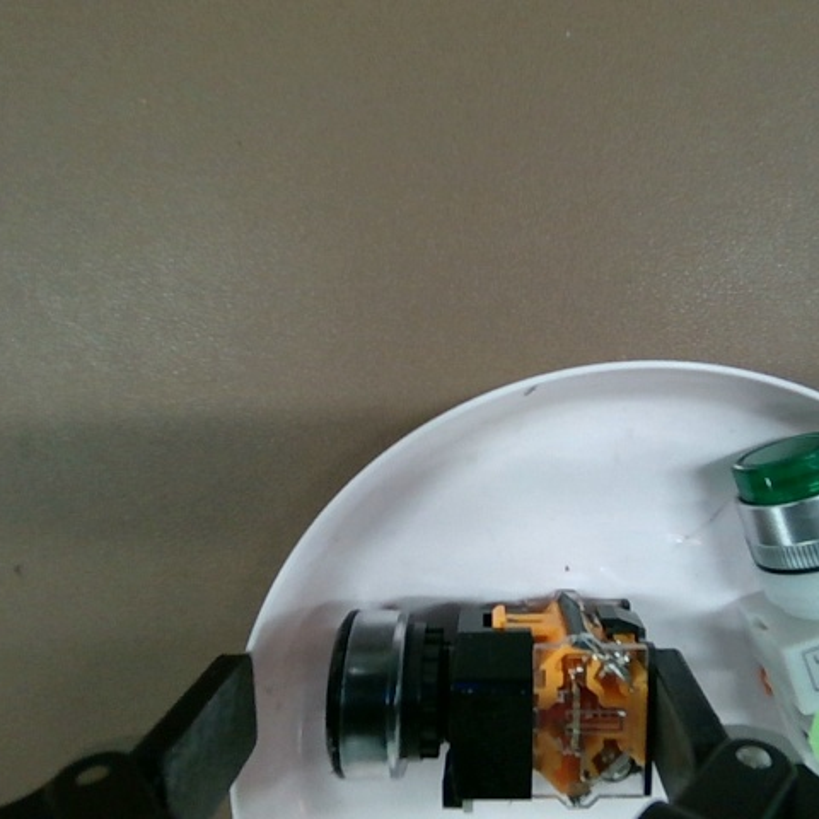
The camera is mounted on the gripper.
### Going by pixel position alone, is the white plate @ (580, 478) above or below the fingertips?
above

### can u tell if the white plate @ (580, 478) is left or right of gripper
right

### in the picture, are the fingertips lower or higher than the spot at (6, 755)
higher

